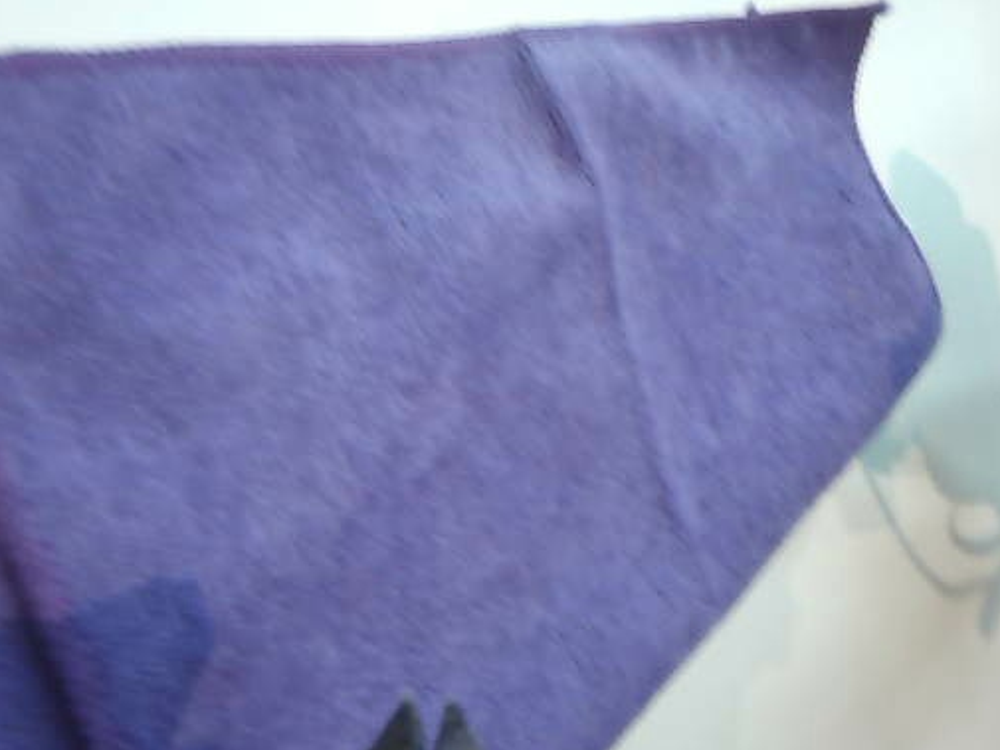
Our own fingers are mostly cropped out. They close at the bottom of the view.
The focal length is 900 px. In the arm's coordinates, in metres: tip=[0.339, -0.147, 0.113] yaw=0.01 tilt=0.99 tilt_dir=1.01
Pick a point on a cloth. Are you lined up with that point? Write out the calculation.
Cloth: at (377, 376)
Where the gripper would land if lowered vertically: (170, 694)
Error right in the picture ≈ 0.035 m
Error up in the picture ≈ 0.062 m
Picture right, in the arm's axes = (cos(yaw), sin(yaw)) = (cos(0.01), sin(0.01)) = (1.000, 0.010)
Picture up, in the arm's axes = (-sin(yaw), cos(yaw)) = (-0.010, 1.000)
Move = error right × picture right + error up × picture up = 0.035 × (1.000, 0.010) + 0.062 × (-0.010, 1.000) = (0.034, 0.062) m
Target = tip + move = (0.339, -0.147) + (0.034, 0.062) = (0.373, -0.085) m
Length of the move = √(0.034² + 0.062²) = 0.071 m
Lined up (within 0.02 m)? 0.071 ≥ 0.02, so no
